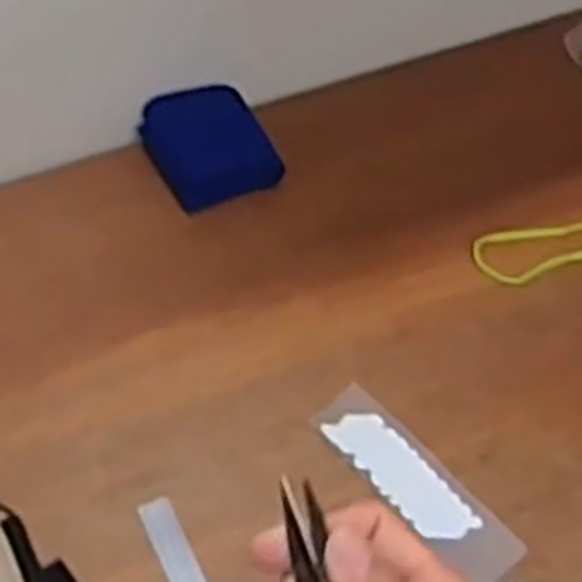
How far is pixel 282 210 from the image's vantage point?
3.543 feet

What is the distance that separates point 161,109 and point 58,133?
0.339 feet

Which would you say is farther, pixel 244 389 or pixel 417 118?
pixel 417 118

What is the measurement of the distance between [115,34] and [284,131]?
0.669 ft

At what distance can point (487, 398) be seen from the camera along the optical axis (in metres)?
0.956

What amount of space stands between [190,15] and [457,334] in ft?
1.305

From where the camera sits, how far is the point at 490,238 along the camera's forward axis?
3.513ft

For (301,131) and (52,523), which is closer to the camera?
(52,523)

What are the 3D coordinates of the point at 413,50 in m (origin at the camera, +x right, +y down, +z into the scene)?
(0.135, -0.264, 1.212)

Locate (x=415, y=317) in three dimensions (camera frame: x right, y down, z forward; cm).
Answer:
(11.4, 2.4, 101.4)

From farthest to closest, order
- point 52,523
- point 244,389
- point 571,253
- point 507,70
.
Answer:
point 507,70 > point 571,253 > point 244,389 > point 52,523

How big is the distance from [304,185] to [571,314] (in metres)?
0.287

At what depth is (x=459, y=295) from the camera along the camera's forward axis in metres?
1.030

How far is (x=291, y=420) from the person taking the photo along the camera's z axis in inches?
37.10

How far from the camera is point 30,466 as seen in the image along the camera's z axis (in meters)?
0.869

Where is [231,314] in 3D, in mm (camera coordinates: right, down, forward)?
(-55, 21, 1011)

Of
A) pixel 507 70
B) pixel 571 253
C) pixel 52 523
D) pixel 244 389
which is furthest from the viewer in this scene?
pixel 507 70

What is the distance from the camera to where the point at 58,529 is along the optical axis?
0.854 m

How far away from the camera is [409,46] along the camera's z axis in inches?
47.54

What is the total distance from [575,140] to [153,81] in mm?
447

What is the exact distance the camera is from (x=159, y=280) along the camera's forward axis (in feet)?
3.420

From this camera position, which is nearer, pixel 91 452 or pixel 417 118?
pixel 91 452

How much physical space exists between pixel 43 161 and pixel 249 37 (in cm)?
23.9
